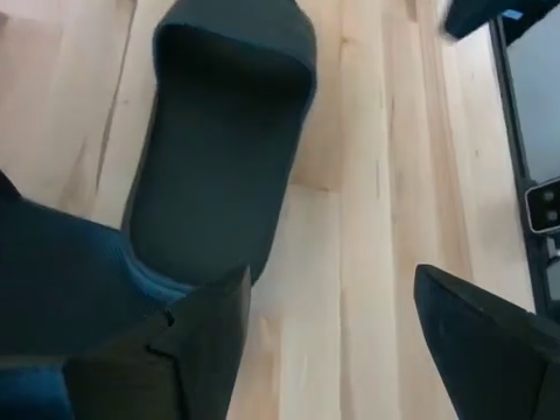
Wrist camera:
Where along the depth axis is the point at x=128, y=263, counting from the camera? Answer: Roughly 21.9 centimeters.
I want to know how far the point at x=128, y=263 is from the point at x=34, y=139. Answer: Roughly 12.0 centimeters.
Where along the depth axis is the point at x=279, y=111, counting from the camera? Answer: Roughly 26.9 centimeters.
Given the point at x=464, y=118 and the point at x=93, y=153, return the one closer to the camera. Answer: The point at x=93, y=153.
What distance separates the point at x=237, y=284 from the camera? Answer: Roughly 9.1 centimeters.
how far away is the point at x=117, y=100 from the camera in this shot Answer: Roughly 28.9 centimeters.
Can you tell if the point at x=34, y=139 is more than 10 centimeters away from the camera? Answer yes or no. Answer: Yes.
